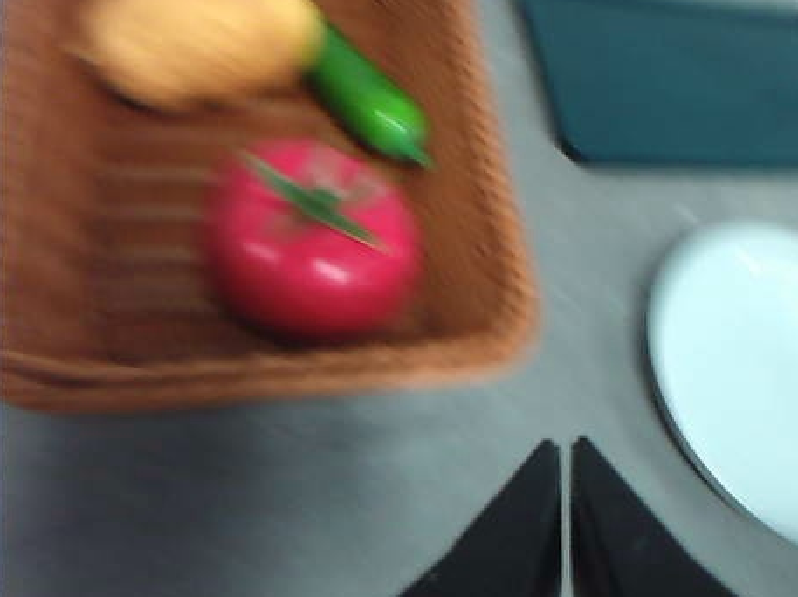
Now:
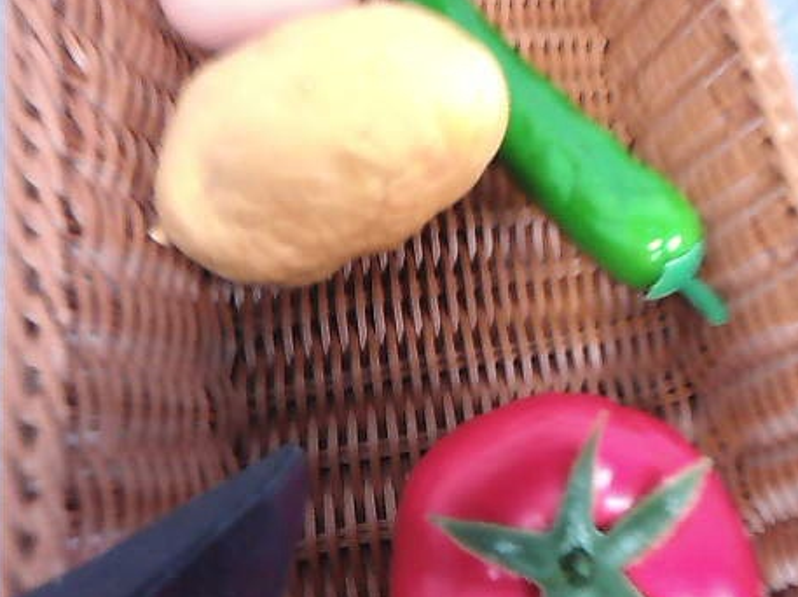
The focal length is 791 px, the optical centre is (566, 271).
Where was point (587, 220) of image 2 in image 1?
[357, 110]
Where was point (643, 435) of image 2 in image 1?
[367, 170]
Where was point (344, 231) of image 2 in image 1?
[208, 69]
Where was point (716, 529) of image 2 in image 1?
[398, 211]
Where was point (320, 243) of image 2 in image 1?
[191, 73]
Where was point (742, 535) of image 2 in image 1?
[413, 225]
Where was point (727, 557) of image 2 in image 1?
[401, 222]
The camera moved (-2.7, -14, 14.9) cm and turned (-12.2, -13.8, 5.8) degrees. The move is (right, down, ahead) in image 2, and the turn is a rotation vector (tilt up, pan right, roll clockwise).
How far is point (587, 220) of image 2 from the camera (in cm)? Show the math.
Match in image 1: (357, 110)
Lens distortion: small
Corrected for the turn = (357, 110) rotated by (12.2, 13.8, -5.8) degrees = (521, -53)
Shift in y = -53 - 220 = -273 px
Pixels from centre = -53 - 271 = -324 px
Depth = (focal length * move down - pixels from centre * move ahead) / shift = (791 * (-14) - (-324) * 14.9) / (-273) = (-11074 - (-4827.6)) / (-273) = -6246.4 / (-273) = 22.9 cm
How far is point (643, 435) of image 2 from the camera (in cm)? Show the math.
Match in image 1: (367, 170)
Lens distortion: small
Corrected for the turn = (367, 170) rotated by (12.2, 13.8, -5.8) degrees = (539, 9)
Shift in y = 9 - 435 = -426 px
Pixels from centre = 9 - 271 = -262 px
Depth = (focal length * move down - pixels from centre * move ahead) / shift = (791 * (-14) - (-262) * 14.9) / (-426) = (-11074 - (-3903.8)) / (-426) = -7170.2 / (-426) = 16.8 cm
